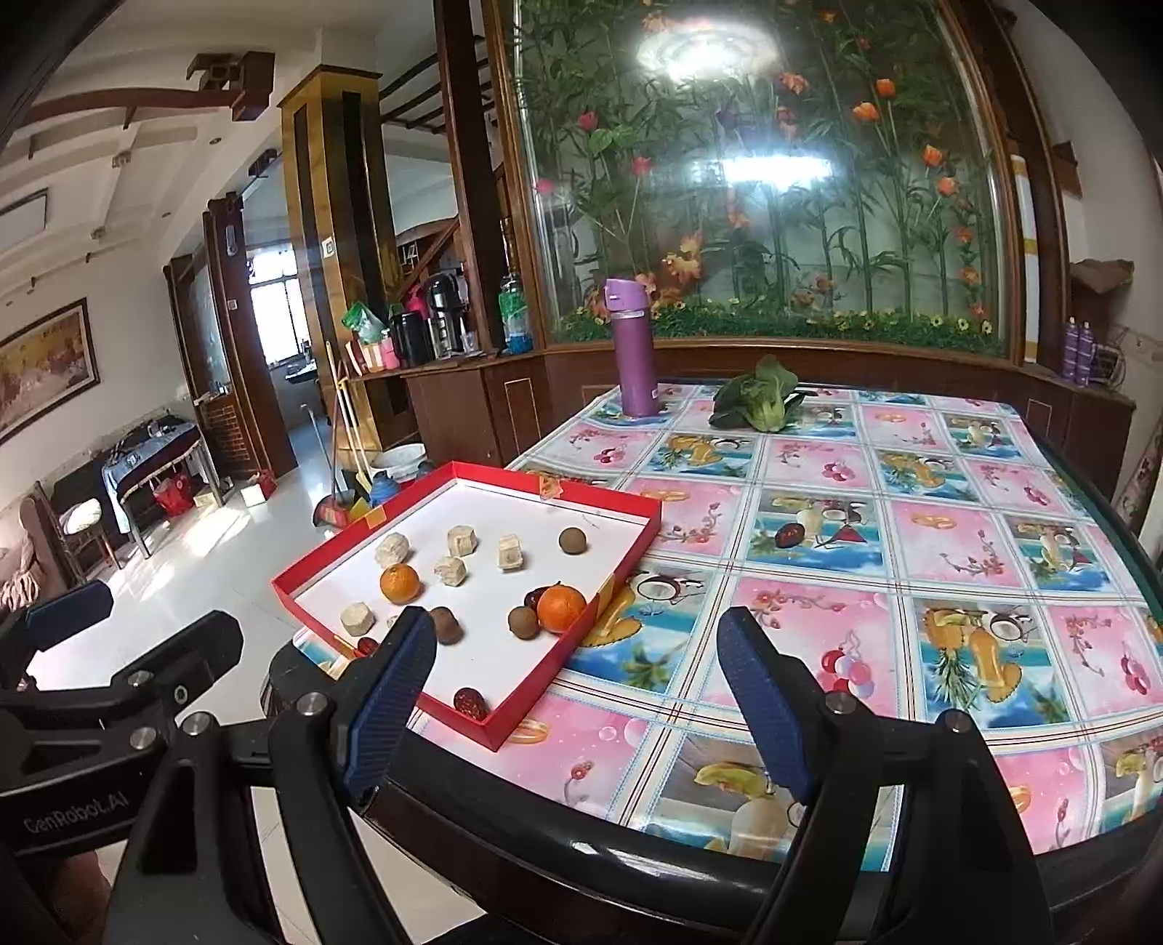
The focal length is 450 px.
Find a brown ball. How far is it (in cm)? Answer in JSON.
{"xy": [522, 618], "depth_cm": 28.9}
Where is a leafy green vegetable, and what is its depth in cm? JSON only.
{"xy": [761, 398], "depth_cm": 55.2}
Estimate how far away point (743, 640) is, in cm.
9.6
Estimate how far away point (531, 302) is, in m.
1.55
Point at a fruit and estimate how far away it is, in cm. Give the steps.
Location: (563, 602)
Opposite edges: (543, 625), (574, 588)
Size in the image = sqrt((574 - 543)^2 + (625 - 588)^2) = 48 px
Physical size ≈ 3.2 cm
Depth = focal length * physical size / size in the image = 450 * 3.2 / 48 = 30.0 cm
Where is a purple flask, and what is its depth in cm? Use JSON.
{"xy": [627, 300], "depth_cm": 62.2}
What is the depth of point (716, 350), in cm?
134.4
